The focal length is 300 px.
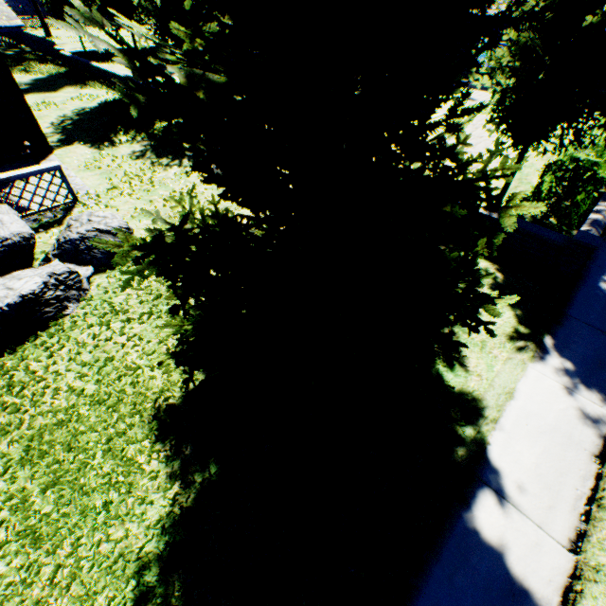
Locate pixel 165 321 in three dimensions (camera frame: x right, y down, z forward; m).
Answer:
(-2.51, 0.34, 5.52)

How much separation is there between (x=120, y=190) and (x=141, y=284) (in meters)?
4.65

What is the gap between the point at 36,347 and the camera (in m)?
5.09

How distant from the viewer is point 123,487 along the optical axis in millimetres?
3670

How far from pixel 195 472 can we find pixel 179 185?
8.39 m

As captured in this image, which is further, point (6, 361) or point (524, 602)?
point (6, 361)

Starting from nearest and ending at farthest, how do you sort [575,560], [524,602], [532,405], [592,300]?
1. [524,602]
2. [575,560]
3. [532,405]
4. [592,300]

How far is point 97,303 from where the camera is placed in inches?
227

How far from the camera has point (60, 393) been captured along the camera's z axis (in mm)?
4535

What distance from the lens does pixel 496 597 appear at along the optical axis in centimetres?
304

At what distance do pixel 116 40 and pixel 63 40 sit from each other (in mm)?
46840

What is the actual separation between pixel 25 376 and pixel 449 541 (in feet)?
20.7

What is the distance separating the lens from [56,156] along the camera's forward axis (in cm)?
1075

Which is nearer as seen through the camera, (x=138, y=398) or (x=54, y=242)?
(x=138, y=398)

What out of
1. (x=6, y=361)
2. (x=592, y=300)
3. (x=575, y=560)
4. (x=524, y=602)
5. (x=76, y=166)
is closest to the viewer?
(x=524, y=602)

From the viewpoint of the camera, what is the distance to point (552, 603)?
302 centimetres

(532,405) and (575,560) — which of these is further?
(532,405)

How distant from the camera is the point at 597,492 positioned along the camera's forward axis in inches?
146

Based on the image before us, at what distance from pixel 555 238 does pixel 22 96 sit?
15612 mm

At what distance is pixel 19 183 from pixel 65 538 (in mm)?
10351

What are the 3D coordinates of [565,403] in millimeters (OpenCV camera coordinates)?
(3916, 1503, 4516)

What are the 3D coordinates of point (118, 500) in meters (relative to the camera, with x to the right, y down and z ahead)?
(-2.17, 2.33, 3.58)

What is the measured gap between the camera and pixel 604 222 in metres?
6.86
